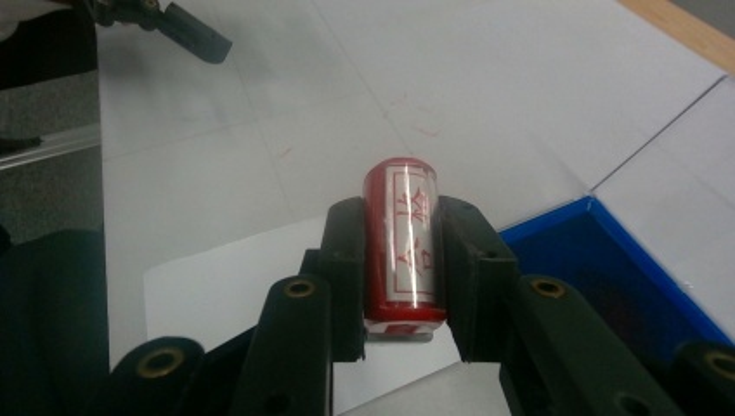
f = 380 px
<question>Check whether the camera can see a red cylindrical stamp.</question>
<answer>Yes</answer>
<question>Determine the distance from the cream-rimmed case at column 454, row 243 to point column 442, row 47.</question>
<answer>Not in view</answer>
